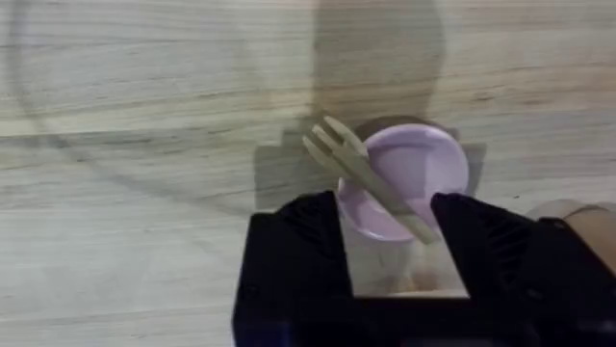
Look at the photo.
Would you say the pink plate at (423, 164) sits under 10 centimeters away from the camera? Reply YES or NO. NO
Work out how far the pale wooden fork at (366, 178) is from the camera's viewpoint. 20.0 centimeters
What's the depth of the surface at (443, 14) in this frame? 18.1 centimeters
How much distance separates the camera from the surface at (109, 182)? 20.9 centimeters
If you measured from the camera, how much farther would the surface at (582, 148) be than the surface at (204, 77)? 3.5 centimeters
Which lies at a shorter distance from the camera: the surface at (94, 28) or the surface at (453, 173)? the surface at (94, 28)
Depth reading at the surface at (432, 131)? 19.7 centimeters
